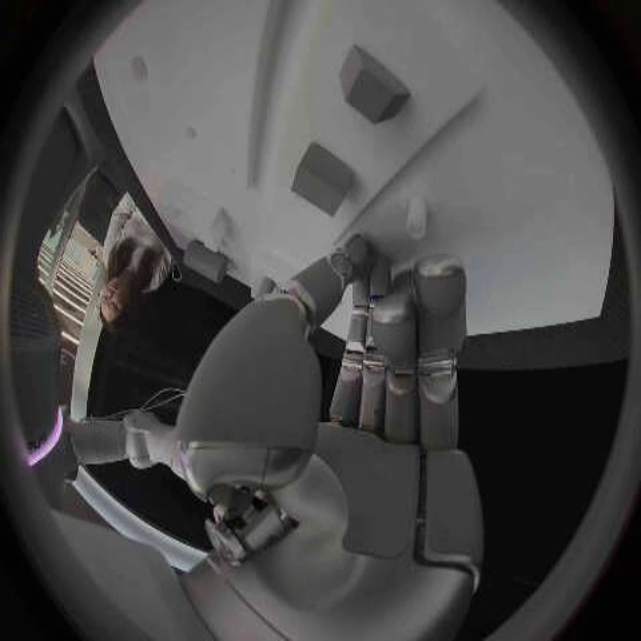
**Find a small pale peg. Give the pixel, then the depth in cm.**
(417, 215), 7.0 centimeters

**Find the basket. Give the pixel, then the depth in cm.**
Basket not visible.

